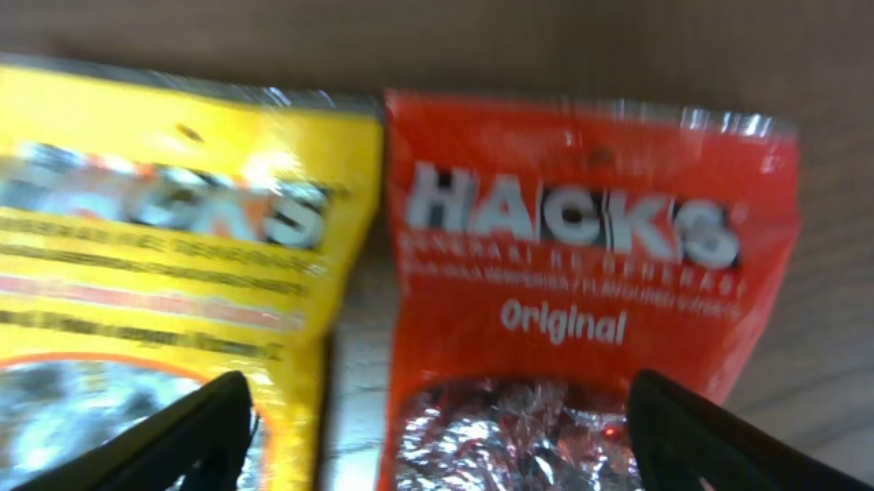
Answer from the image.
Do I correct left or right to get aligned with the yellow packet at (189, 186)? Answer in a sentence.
Relative to my fingers, the yellow packet at (189, 186) is on my left.
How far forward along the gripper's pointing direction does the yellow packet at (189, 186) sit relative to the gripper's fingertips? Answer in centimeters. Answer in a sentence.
Moving straight along its axis, the tool tip reaches the level of the yellow packet at (189, 186) after 4.2 cm.
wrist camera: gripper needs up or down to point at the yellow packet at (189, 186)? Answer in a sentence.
To be aimed dead at the yellow packet at (189, 186), I should move in my camera view up.
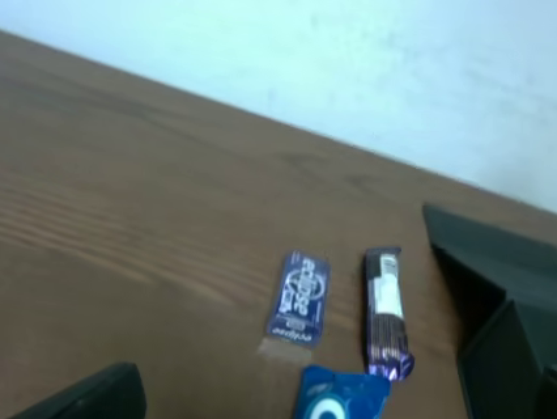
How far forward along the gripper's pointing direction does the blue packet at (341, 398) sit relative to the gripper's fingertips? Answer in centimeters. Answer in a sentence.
Moving straight along its axis, the tool tip reaches the level of the blue packet at (341, 398) after 11.1 cm.
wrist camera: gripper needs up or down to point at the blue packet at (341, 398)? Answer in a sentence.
To be aimed dead at the blue packet at (341, 398), I should move in my camera view down.
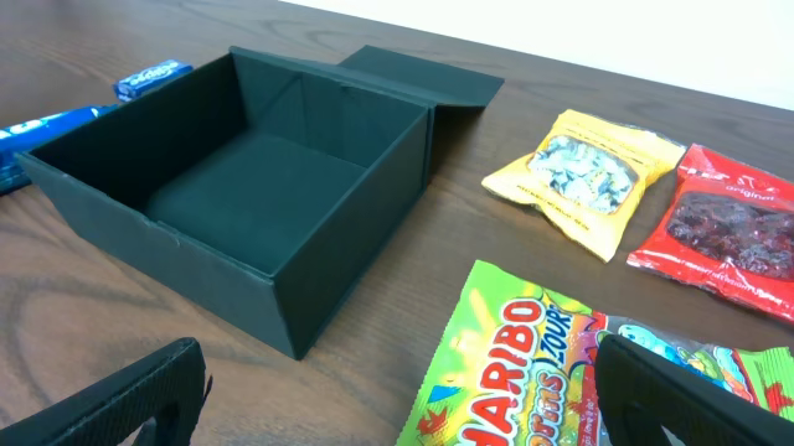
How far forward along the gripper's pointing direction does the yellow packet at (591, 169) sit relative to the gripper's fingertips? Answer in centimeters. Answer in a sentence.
Moving straight along its axis, the tool tip reaches the level of the yellow packet at (591, 169) after 24.9 cm.
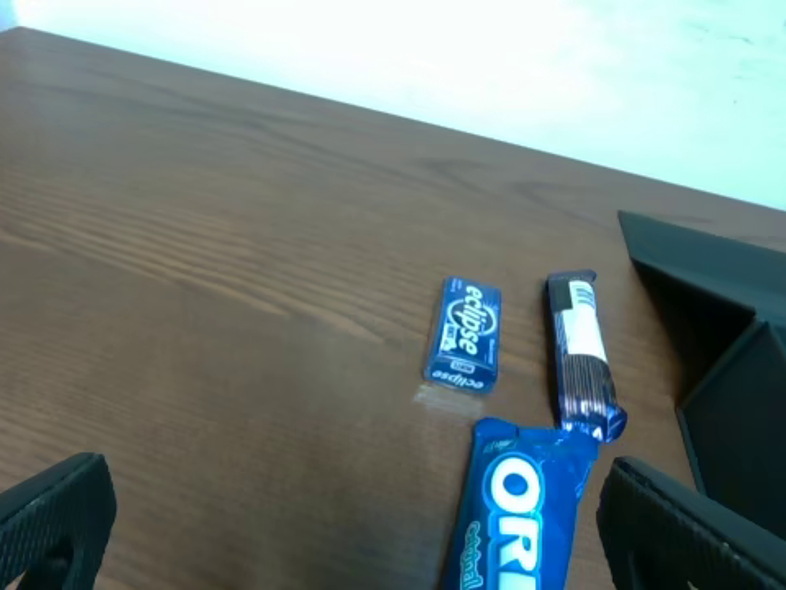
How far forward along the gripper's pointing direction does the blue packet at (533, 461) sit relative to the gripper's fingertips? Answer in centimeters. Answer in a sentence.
Moving straight along its axis, the tool tip reaches the level of the blue packet at (533, 461) after 10.8 cm.
